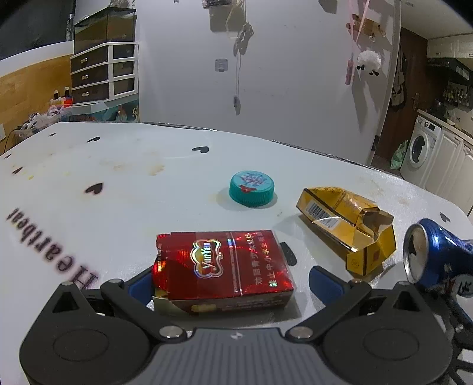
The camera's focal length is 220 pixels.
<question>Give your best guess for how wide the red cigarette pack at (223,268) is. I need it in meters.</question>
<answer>0.053</answer>
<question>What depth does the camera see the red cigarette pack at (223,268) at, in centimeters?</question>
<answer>13.1</answer>
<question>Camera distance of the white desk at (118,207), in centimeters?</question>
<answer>21.5</answer>
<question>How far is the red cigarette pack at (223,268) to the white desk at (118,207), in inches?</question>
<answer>6.0</answer>
